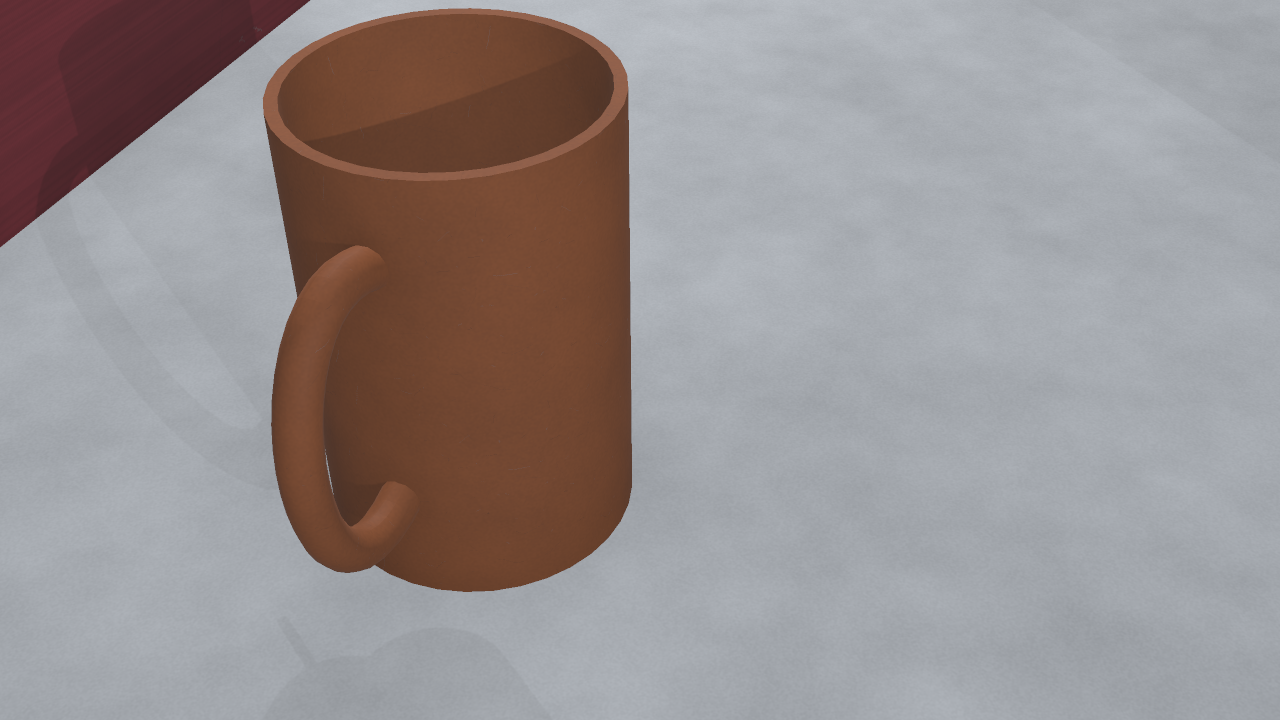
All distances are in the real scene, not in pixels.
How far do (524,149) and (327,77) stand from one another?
0.170 feet

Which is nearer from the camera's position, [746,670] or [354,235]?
[354,235]

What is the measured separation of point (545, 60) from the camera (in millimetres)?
338

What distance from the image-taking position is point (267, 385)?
16.19 inches

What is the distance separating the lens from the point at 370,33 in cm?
33.2

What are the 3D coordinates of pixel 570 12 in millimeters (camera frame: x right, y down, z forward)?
(-29, -143, 602)

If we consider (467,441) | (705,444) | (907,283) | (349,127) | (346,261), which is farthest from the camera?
(907,283)

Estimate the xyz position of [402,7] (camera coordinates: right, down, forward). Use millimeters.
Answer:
(-99, -147, 606)

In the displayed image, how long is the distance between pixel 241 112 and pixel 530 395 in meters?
0.27

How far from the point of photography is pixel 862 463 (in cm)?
38.5

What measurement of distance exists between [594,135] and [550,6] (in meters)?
0.33

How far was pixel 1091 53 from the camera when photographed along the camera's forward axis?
0.57m

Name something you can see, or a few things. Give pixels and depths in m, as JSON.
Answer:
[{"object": "mug", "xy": [454, 296], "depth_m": 0.296}]

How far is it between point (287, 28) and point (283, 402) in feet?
1.16

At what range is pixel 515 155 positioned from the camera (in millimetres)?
358

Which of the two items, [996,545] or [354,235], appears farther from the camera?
[996,545]

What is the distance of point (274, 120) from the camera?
297 millimetres

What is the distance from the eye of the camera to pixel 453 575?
34.6cm
